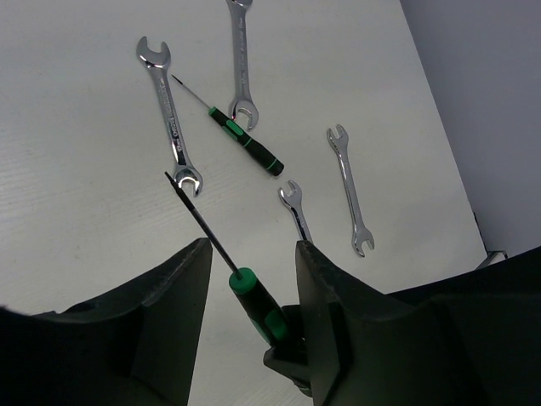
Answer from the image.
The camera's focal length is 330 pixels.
> is the point at x=524, y=210 further away than 1000 millimetres from cam
nope
> is the point at x=431, y=170 further away than 1000 millimetres from cam
nope
> is the point at x=51, y=102 further away than 500 millimetres from cam
nope
> is the point at x=166, y=326 further away than 40 millimetres from cam
yep
> is the point at x=88, y=191 further away than 400 millimetres from cam
nope
> is the point at x=414, y=207 further away than 310 millimetres from cam
yep
> depth from camera for the point at x=54, y=40
(in mm)
Looks like 272 millimetres.
> how far is it the point at x=414, y=207 to the point at x=51, y=102
(in mm)
I get 465 millimetres.
